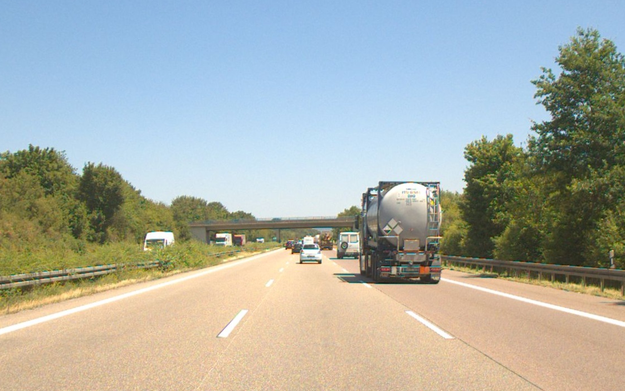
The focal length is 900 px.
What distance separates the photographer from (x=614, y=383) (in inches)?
392

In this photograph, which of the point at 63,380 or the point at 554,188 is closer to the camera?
the point at 63,380

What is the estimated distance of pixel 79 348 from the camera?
1309 cm

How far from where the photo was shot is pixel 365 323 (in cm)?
1706

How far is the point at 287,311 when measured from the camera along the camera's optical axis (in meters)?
20.1

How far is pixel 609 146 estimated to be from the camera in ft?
132

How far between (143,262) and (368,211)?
11.5 meters

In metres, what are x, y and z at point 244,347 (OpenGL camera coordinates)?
(-1.00, -2.13, -13.19)

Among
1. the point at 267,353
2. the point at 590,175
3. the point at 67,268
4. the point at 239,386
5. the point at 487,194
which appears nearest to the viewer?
the point at 239,386

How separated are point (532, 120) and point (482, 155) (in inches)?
727

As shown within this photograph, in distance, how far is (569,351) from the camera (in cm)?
1279

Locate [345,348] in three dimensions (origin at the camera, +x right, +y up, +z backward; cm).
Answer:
(48, -212, -1301)

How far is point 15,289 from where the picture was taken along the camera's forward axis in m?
23.6

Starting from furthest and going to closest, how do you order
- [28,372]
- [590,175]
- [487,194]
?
[487,194]
[590,175]
[28,372]

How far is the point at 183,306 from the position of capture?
71.6 feet

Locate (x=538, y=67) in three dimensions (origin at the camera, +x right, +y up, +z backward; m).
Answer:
(10.77, 5.79, -42.99)

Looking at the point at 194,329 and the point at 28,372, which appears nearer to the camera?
the point at 28,372

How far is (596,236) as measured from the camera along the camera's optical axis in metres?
39.4

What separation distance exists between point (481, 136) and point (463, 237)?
818 centimetres

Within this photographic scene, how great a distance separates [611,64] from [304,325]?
30847 mm

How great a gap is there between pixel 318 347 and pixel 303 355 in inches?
34.2

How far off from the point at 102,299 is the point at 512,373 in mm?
16120

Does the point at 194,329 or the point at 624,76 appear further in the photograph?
the point at 624,76
